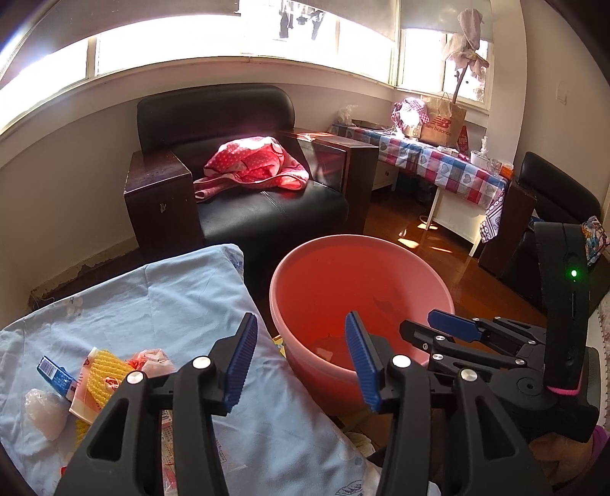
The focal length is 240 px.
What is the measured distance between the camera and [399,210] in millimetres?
1616

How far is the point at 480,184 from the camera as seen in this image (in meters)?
0.967

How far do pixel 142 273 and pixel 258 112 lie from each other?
1017 millimetres

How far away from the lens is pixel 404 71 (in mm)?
1552

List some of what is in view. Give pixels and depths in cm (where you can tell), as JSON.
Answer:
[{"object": "blue wrapper", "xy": [55, 372]}, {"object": "pink plastic basin", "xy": [435, 282], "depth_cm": 27.9}, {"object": "red dotted cloth", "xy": [256, 164], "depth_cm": 85.9}, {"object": "light blue sheet", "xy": [183, 305], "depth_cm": 27.2}, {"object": "checked cloth", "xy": [450, 168], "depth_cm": 107.3}, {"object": "black armchair", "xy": [244, 191], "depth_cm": 82.7}]

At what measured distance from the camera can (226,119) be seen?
0.907 m

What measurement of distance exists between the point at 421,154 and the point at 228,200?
1137 millimetres

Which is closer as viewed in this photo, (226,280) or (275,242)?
(226,280)

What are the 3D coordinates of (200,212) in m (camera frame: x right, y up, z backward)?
(-0.331, 0.152, -0.703)

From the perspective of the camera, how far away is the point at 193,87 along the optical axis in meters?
0.818

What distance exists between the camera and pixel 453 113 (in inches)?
45.09

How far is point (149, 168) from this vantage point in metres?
0.558

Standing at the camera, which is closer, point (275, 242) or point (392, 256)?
point (392, 256)

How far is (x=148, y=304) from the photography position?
26.8 centimetres

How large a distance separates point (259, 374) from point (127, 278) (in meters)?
0.247

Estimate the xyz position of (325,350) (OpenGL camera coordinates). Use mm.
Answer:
(40, -162, -394)

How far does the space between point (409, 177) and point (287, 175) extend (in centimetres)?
145.6

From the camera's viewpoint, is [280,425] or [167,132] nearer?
[280,425]
